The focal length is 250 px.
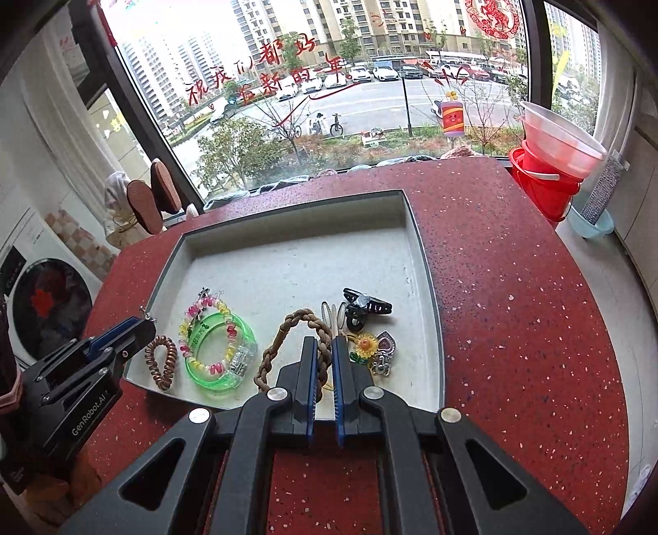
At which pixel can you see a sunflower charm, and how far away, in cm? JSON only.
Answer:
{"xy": [364, 346], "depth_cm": 17.9}

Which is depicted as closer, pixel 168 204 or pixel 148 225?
pixel 148 225

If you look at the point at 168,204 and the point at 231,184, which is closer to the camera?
the point at 168,204

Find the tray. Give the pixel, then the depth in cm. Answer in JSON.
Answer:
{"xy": [298, 210], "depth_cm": 27.3}

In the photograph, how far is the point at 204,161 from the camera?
1026 millimetres

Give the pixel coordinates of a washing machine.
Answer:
[41, 301]

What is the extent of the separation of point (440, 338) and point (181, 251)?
32.3 cm

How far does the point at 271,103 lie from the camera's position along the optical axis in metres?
0.81

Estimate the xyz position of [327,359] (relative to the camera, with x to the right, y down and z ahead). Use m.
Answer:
(0.003, 0.041, 0.128)

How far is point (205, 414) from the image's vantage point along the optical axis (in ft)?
0.22

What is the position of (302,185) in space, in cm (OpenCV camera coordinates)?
(-2.9, -14.1, 35.7)

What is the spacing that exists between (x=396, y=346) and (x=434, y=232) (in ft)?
0.43

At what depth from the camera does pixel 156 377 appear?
0.683 feet

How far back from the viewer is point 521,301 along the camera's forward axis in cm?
17.3

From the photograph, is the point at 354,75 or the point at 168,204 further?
the point at 168,204

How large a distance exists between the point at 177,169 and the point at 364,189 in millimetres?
1132

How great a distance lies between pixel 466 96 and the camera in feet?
2.24

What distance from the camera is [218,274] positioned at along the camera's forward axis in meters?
0.29

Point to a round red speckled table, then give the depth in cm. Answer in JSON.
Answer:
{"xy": [514, 313], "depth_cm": 17.0}

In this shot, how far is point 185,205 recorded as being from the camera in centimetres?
112.3

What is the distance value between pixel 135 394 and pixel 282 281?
8.98 inches

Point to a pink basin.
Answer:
(563, 149)

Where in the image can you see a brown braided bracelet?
[285,328]
